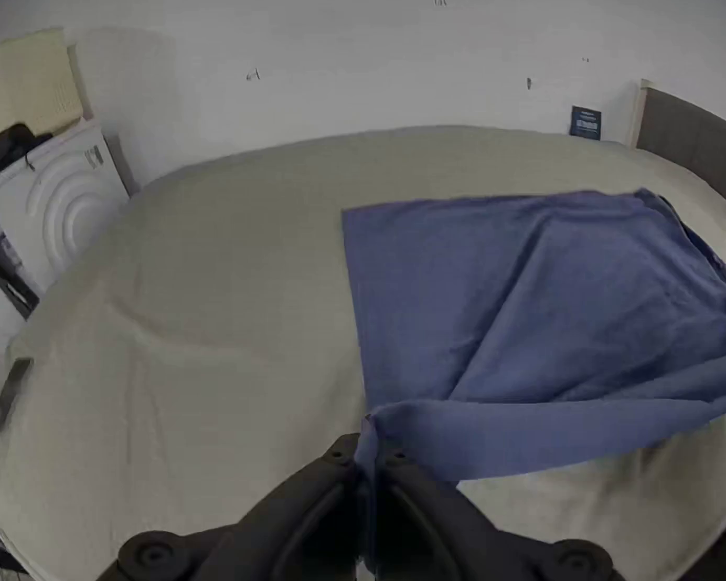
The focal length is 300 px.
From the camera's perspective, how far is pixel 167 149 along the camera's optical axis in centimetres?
95.9

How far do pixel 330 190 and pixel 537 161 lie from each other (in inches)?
19.73

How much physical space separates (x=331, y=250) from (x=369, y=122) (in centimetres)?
84.5

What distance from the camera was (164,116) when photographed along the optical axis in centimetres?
86.6

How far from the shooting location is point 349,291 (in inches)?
11.79

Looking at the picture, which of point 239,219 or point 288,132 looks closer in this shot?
point 239,219

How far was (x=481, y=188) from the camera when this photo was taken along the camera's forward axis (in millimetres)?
461

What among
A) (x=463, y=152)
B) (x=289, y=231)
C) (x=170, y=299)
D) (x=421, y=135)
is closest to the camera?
(x=170, y=299)

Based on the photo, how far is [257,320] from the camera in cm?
28.2

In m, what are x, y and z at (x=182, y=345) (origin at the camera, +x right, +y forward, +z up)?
(-0.187, 0.268, -0.054)

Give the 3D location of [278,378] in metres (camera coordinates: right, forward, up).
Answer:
(-0.071, 0.235, -0.072)

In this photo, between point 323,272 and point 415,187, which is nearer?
point 323,272

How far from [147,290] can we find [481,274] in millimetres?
417

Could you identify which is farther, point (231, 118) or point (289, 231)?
point (231, 118)

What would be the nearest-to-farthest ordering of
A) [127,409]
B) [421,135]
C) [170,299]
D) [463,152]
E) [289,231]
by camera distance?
[127,409]
[170,299]
[289,231]
[463,152]
[421,135]

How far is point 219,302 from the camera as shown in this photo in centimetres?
30.7

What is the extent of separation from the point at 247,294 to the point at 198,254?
0.149 metres

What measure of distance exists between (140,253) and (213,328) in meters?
0.298

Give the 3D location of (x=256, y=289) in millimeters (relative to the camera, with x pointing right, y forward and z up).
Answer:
(-118, 316, 2)

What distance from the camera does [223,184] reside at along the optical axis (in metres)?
0.619

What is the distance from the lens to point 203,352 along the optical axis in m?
0.260

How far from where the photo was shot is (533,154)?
0.643 m

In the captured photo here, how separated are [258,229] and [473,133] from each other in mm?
778
